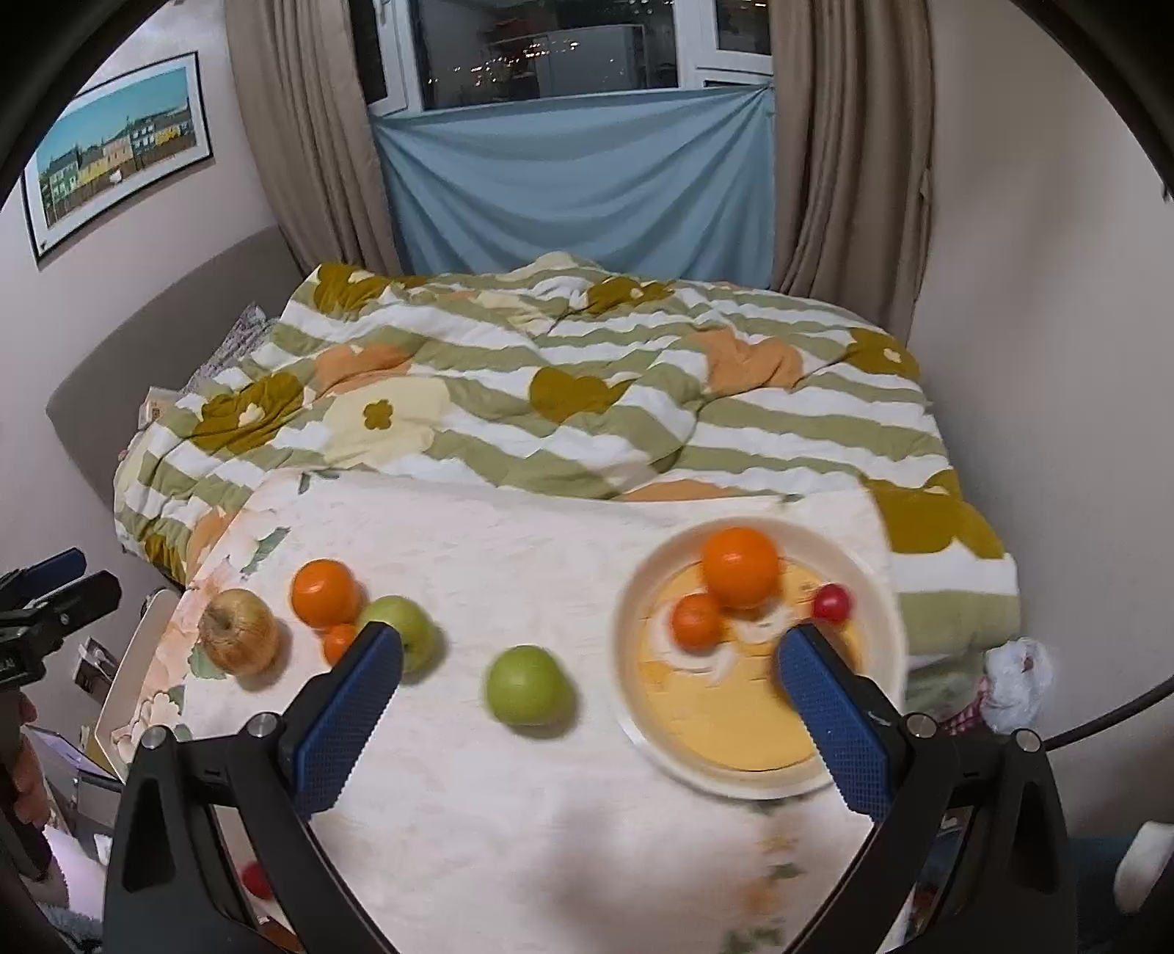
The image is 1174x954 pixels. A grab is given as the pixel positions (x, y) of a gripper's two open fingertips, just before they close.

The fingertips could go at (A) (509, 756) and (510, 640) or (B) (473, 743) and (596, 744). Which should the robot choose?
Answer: A

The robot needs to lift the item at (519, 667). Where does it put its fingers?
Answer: [[480, 724], [577, 665]]

